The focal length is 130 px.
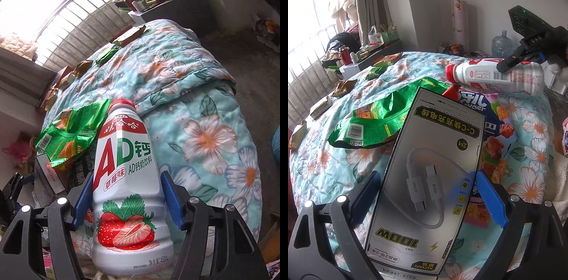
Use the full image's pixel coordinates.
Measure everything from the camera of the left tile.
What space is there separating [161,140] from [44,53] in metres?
2.551

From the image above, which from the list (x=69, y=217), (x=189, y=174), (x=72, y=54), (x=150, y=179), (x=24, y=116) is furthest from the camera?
(x=72, y=54)

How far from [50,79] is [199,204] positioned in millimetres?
1629

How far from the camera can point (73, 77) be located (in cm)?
41.2

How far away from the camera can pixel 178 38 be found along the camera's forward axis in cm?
20.1

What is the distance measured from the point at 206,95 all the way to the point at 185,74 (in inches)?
1.75

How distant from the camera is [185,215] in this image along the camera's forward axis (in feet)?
0.228

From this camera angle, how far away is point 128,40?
283mm

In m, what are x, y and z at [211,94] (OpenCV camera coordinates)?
(0.096, -0.059, 0.151)

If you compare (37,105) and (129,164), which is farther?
(37,105)

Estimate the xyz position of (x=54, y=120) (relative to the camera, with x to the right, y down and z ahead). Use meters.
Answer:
(-0.226, -0.053, 0.301)

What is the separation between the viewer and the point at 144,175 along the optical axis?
0.100m

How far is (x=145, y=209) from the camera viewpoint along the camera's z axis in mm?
80

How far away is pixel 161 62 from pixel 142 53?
0.219ft

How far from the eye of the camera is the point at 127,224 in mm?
72

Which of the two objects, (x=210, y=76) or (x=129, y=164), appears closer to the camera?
(x=129, y=164)

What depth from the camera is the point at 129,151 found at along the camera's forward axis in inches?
4.27

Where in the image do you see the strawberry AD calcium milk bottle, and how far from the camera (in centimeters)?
(128, 183), 9.0 centimeters
